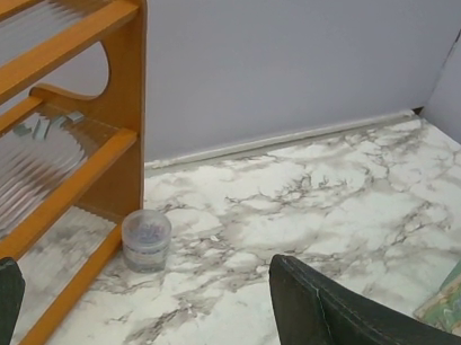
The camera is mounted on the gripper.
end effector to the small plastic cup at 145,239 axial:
0.22 metres
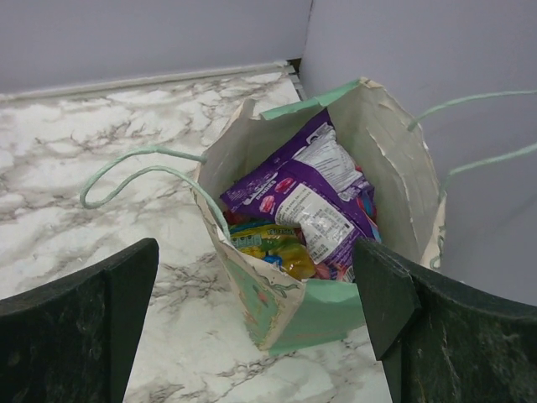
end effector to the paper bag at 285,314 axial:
0.01 metres
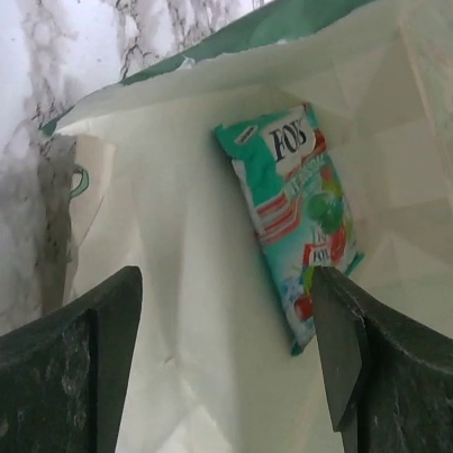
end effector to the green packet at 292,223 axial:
0.09 metres
